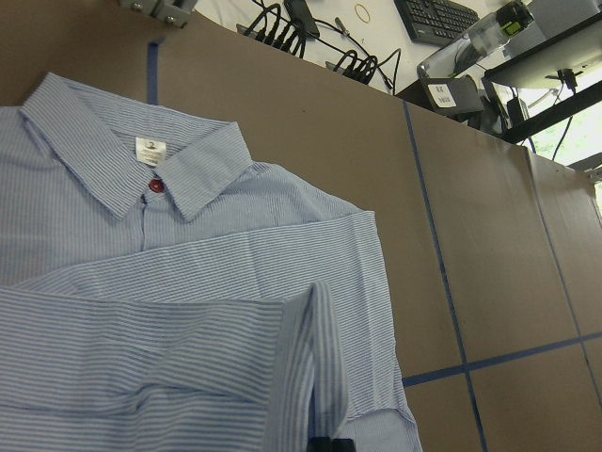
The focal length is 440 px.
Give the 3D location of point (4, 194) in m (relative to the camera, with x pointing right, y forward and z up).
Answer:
(-0.200, 0.293, 0.023)

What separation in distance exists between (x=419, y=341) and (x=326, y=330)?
1.206ft

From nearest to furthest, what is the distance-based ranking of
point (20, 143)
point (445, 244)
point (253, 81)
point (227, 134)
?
point (20, 143) < point (227, 134) < point (253, 81) < point (445, 244)

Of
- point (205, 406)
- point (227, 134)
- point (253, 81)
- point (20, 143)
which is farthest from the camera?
point (253, 81)

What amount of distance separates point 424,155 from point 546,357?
0.38m

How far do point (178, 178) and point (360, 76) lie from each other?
464 mm

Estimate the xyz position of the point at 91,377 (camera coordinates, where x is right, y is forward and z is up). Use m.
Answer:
(-0.129, 0.269, -0.092)

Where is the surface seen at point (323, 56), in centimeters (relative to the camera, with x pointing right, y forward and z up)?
(3.8, 76.0, 29.9)

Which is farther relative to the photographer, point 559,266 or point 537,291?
point 559,266

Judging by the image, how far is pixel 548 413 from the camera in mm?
655

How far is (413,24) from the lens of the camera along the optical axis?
0.99 m

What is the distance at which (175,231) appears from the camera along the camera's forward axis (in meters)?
0.36

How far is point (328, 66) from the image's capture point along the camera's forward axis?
0.74 metres

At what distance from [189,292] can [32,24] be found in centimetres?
24.5

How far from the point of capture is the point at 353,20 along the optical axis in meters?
0.87

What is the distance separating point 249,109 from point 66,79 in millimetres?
178

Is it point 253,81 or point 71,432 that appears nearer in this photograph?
point 71,432

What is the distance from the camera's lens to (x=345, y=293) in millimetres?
463

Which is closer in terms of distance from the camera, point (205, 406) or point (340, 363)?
point (340, 363)

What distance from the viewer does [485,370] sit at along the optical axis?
0.58 meters

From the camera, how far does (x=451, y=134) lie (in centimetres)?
74.5

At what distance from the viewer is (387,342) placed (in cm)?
46.9

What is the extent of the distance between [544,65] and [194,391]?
89.6 centimetres
